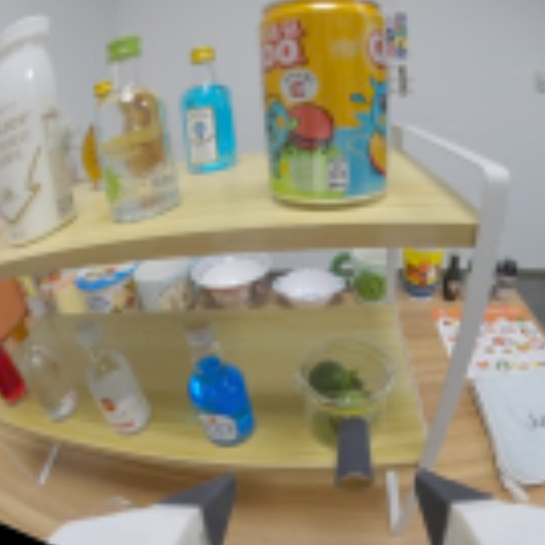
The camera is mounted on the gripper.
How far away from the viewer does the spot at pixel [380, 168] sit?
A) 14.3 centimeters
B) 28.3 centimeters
A
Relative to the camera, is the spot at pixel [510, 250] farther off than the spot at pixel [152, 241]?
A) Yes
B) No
A
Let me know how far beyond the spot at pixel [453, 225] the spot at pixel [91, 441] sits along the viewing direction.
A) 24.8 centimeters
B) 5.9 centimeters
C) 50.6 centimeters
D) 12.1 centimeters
D
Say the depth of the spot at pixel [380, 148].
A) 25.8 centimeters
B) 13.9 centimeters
B
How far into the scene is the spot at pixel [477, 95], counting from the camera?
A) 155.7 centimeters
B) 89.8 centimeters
A
